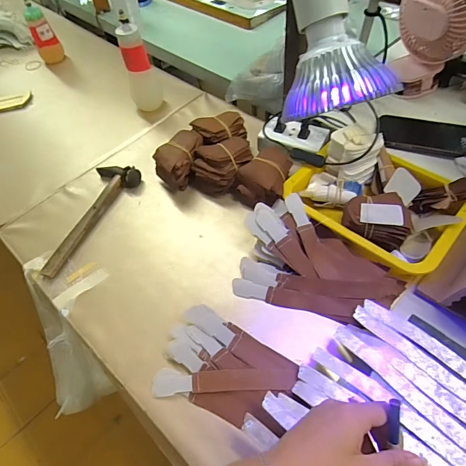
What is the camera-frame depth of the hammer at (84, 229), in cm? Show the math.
Opposite edges: (137, 168), (40, 274)
Physical size parallel to the image plane ~ 25.4 cm
Size in the image = sqrt((137 - 40)**2 + (274 - 168)**2) = 144 px
Focal length ~ 360 px
Depth = focal length * physical size / size in the image = 360 * 25.4 / 144 = 63.5 cm
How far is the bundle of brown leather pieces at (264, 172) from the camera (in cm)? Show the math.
Opposite edges: (269, 145), (269, 206)
Physical size parallel to the image plane ~ 10.6 cm
Size in the image = 206 - 145 = 61 px
Depth = focal length * physical size / size in the image = 360 * 10.6 / 61 = 62.6 cm
